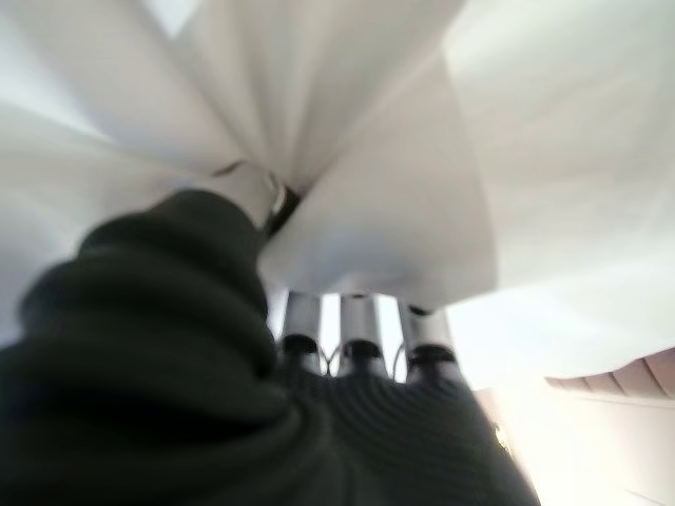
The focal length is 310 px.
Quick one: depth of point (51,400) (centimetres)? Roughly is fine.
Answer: 4 centimetres
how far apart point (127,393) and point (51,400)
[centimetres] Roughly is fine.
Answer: 1 centimetre
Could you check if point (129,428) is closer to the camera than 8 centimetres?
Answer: yes
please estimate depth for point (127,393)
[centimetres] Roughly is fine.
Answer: 4 centimetres
